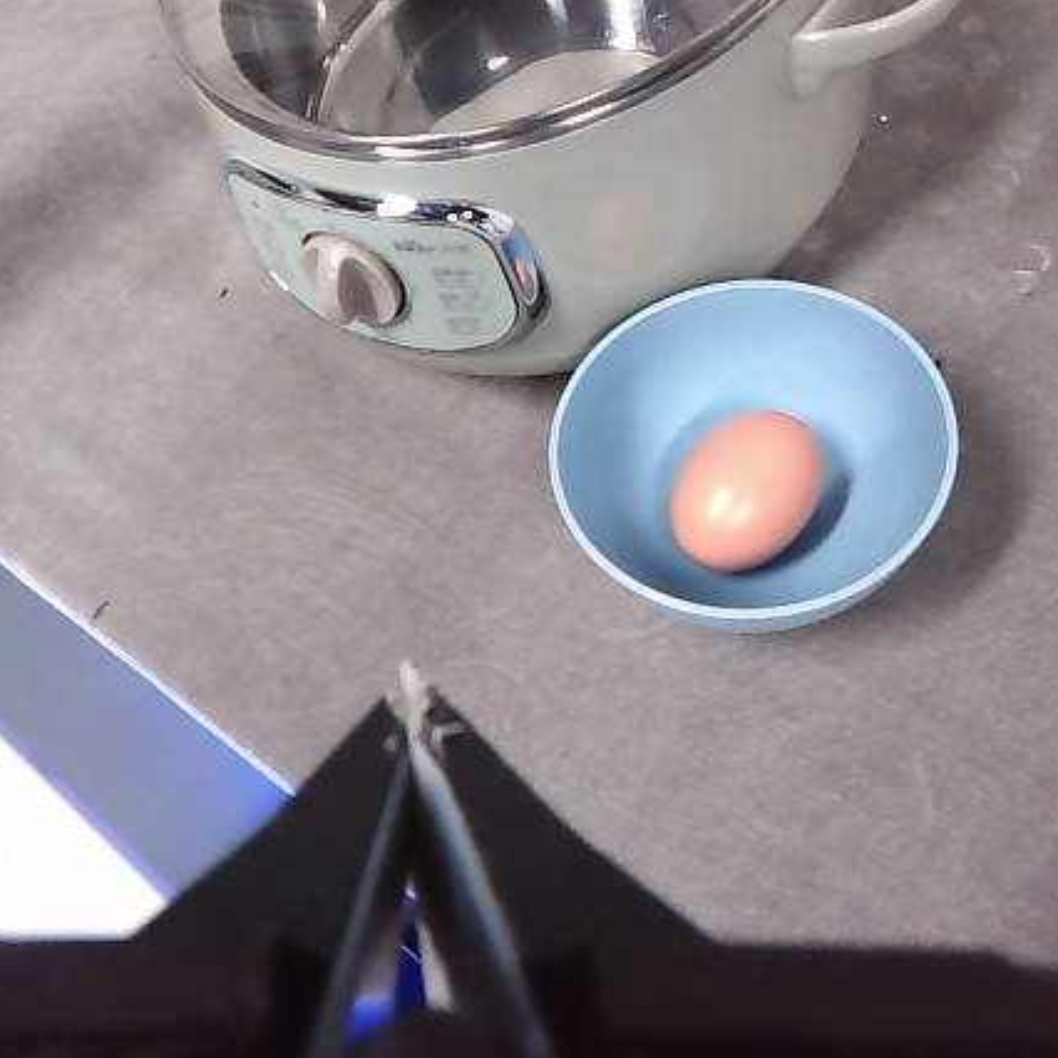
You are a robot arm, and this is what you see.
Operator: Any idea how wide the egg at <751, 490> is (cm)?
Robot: About 5.7cm across.
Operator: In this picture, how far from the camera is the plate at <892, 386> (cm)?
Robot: 35.7cm or so.
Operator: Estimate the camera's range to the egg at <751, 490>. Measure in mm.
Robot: It's roughly 356mm from the lens.
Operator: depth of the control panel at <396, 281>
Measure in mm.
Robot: It's 378mm away.
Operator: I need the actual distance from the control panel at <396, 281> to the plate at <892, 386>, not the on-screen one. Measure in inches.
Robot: My estimate is 6.5in.
